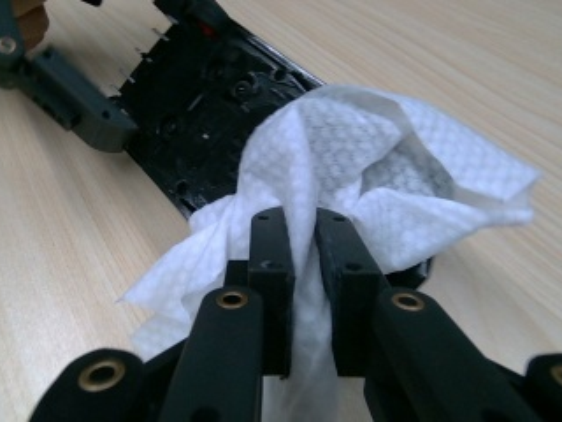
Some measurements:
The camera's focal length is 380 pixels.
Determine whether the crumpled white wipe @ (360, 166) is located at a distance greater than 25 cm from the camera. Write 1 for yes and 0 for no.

0

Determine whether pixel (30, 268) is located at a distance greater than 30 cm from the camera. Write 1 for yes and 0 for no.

0

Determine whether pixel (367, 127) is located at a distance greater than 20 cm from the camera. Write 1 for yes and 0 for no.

0

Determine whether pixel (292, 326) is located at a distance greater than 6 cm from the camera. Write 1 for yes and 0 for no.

1

